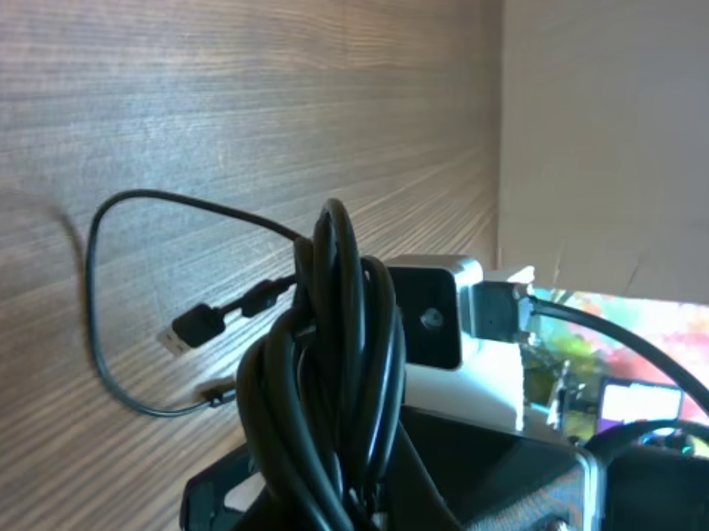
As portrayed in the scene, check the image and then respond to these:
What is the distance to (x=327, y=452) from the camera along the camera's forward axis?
3.05 inches

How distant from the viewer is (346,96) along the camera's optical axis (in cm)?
38.5

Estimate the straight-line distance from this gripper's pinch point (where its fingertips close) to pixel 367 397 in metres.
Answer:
0.02

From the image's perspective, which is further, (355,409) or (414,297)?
(414,297)

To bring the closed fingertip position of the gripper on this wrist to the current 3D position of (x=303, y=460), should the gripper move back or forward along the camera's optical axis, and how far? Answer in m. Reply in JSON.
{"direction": "back", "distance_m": 0.026}

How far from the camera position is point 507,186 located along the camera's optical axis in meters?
0.82

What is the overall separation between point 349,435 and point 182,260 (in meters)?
0.21

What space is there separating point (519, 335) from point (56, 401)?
20.3 centimetres

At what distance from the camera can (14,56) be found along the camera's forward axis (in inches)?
7.28

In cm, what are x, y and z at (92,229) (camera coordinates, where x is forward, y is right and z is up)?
(22.0, -12.1, 1.7)

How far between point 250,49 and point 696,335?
8.395ft

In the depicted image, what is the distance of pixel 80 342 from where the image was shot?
222 mm

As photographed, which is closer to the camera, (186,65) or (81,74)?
(81,74)

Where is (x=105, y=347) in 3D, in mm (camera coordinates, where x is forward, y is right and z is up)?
(233, -122, -40)

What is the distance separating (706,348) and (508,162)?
2.04 meters

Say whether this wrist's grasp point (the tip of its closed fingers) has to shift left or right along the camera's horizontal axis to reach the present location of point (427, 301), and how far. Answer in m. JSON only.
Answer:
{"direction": "right", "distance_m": 0.029}

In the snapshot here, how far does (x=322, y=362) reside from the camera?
0.286 feet

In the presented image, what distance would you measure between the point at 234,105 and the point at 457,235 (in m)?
0.44

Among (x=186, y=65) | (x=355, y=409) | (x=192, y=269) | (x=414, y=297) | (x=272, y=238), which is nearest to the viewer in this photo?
(x=355, y=409)

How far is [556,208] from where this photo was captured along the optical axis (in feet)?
2.62

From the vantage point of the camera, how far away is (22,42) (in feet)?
0.61

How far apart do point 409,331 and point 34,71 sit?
7.22 inches

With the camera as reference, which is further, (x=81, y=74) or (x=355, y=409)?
(x=81, y=74)

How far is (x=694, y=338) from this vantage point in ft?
7.22

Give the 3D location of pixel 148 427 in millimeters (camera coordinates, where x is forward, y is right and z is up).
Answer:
(261, -113, -89)

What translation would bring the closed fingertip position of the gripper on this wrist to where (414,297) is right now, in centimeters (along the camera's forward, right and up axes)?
(9.1, 2.4, 2.2)

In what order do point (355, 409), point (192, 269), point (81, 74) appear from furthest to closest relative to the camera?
1. point (192, 269)
2. point (81, 74)
3. point (355, 409)
